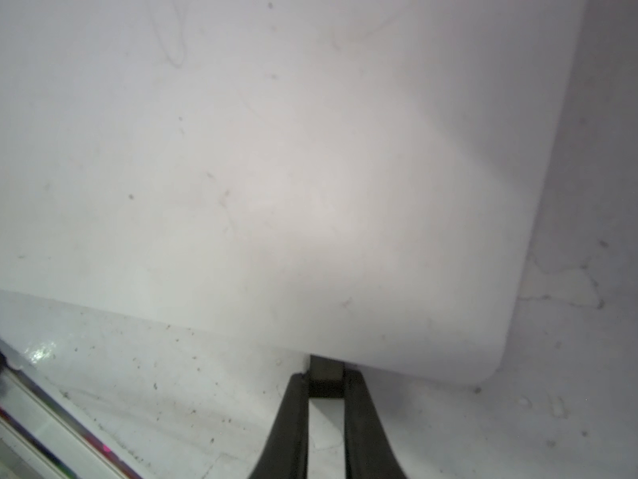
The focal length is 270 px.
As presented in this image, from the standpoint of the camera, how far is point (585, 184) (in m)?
0.071

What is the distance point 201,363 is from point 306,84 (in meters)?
0.103

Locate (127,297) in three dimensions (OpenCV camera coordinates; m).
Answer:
(-0.073, 0.021, 0.105)

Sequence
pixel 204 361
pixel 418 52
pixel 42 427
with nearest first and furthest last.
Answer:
pixel 418 52
pixel 204 361
pixel 42 427

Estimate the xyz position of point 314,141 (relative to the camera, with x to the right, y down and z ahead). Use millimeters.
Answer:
(-1, -23, 68)

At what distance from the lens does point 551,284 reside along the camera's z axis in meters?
0.079

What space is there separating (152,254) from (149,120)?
4.0 cm

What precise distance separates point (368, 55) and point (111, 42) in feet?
0.230

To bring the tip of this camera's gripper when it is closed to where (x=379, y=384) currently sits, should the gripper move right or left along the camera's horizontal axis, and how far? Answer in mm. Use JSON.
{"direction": "right", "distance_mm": 19}

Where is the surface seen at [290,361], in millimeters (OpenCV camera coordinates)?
(-10, 42, 102)

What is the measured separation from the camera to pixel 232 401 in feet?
0.364

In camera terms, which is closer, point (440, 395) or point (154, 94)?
point (154, 94)

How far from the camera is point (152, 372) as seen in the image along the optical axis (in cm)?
11.5

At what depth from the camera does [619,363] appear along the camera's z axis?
80 millimetres

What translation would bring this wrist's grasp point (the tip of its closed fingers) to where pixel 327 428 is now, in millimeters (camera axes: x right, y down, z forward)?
(1, 19, 9)

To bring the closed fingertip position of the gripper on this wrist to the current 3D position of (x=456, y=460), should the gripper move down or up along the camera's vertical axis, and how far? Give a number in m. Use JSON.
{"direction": "down", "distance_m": 0.025}

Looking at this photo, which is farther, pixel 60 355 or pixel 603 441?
pixel 60 355

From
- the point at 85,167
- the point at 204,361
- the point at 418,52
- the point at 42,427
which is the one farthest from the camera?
the point at 42,427

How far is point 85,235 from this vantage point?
9.6 cm

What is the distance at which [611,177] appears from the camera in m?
0.069

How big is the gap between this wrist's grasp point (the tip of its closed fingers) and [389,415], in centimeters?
2.6

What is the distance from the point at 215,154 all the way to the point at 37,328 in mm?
124

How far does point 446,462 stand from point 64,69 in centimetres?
17.4

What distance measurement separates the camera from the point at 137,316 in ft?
0.356

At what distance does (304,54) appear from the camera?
0.205 ft

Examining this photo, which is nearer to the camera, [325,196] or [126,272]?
[325,196]

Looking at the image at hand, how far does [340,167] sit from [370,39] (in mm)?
28
